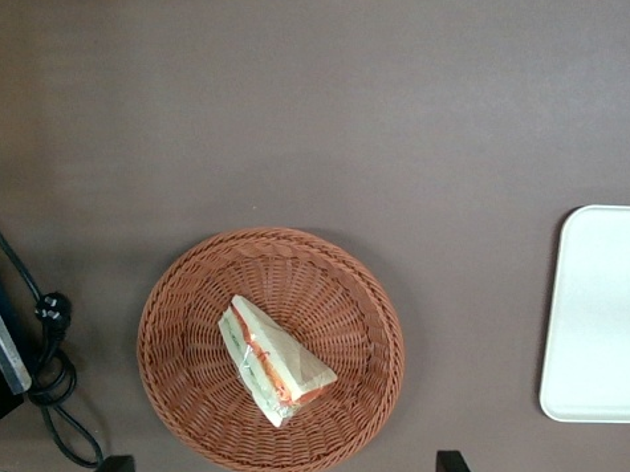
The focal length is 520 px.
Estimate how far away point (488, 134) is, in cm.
55.3
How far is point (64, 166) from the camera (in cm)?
56.4
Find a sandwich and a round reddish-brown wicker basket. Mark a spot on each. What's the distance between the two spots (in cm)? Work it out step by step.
Sandwich: pixel (275, 377), depth ≈ 51.3 cm
Round reddish-brown wicker basket: pixel (191, 377), depth ≈ 61.4 cm
Gap in the image plane ≈ 11.7 cm
Depth gap = 61.4 - 51.3 = 10.1 cm
Total distance = sqrt(gap in the image plane^2 + depth gap^2) = sqrt(11.7^2 + 10.1^2) = 15.5 cm
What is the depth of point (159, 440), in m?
0.649
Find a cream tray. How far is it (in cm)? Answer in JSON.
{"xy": [616, 322], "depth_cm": 60.5}
